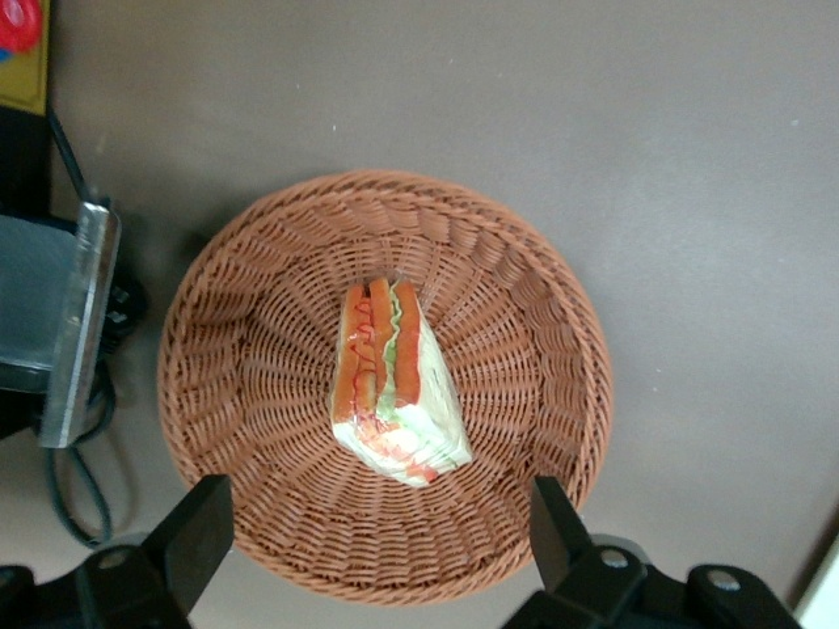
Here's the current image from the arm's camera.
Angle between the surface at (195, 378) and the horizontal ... 57 degrees
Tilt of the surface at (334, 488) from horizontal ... 4 degrees
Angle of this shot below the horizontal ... 78 degrees
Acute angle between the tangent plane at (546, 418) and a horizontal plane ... 61 degrees
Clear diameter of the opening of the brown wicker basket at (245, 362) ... 0.27 meters
